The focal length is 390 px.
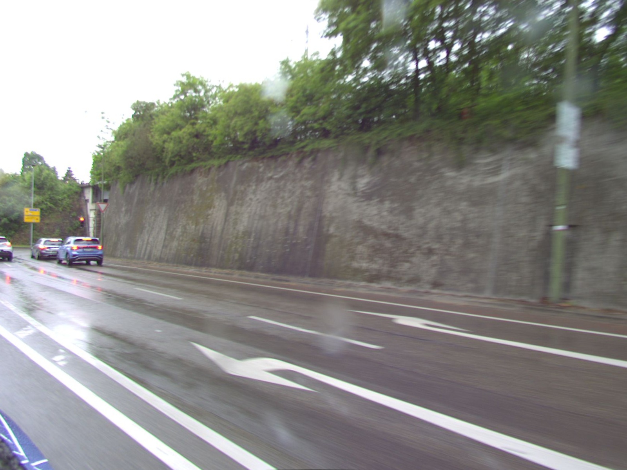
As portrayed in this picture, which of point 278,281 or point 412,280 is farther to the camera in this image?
point 278,281

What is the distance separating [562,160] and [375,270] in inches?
208

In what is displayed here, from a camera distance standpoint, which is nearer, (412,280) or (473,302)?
(473,302)

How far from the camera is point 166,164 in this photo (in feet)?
76.1

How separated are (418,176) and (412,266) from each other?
2.44 m

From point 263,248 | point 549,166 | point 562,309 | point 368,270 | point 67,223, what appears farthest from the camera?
point 67,223

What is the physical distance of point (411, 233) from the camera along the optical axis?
10423 mm

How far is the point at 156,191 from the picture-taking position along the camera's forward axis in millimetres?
23986

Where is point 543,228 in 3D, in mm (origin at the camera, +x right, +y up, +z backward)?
(4805, 130, -8110)

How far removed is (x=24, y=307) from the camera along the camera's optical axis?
843cm

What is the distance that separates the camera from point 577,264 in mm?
7704

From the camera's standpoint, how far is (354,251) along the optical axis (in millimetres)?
11668

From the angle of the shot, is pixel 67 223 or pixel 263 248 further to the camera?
pixel 67 223

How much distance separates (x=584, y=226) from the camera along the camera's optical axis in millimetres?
7633

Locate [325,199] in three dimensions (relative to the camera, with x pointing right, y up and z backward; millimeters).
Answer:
(403, 1138, -13038)

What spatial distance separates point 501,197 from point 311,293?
519 centimetres

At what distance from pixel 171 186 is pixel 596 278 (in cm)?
2073

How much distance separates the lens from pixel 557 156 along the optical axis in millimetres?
8258

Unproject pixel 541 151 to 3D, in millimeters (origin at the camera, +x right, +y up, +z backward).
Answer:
(4999, 1777, -8519)

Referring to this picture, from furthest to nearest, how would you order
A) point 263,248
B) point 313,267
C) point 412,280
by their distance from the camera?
point 263,248
point 313,267
point 412,280

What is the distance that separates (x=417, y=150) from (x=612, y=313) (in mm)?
5912

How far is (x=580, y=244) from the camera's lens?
7.68 metres

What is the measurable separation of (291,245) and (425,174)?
17.7 feet
